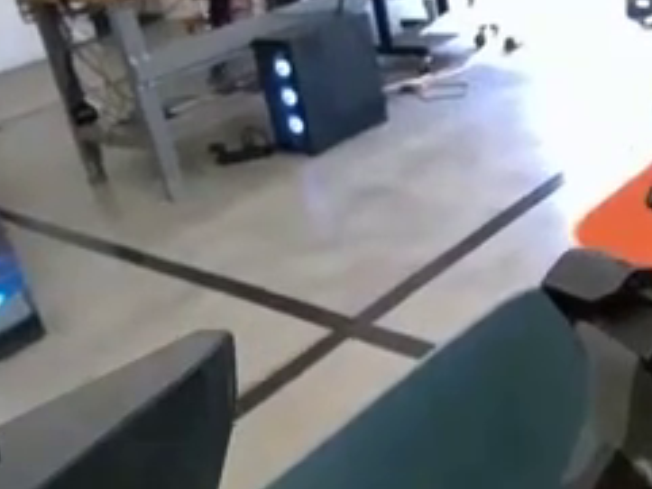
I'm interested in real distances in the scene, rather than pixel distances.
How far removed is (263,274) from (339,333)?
19.86 inches

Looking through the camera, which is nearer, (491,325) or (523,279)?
(491,325)

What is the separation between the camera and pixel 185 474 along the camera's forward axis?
9.4 cm

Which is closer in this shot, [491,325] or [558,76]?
[491,325]

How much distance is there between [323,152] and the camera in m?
3.597

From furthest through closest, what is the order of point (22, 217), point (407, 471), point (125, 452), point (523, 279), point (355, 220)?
point (22, 217), point (355, 220), point (523, 279), point (407, 471), point (125, 452)

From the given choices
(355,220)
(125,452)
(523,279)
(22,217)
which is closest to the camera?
(125,452)

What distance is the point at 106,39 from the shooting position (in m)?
3.539

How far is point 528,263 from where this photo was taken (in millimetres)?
2379

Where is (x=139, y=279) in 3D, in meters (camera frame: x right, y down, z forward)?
(-0.578, 0.110, 2.889)

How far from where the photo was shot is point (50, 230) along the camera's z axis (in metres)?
3.479

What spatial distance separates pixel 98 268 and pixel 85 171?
1.145m

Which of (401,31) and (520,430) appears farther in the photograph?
(401,31)

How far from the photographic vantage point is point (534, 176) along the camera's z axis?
114.09 inches

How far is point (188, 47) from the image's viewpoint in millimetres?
3373

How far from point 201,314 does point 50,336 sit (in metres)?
0.464

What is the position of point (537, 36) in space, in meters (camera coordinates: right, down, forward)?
(1.114, -1.095, 4.482)

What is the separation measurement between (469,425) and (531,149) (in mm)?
2907

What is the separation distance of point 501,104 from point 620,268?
3.563 meters

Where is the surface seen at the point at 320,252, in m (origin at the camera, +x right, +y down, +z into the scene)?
(-0.007, 0.025, 2.745)

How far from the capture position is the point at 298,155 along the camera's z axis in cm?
361.9

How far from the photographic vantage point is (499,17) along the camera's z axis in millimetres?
4571

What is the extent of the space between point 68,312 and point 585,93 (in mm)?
2195
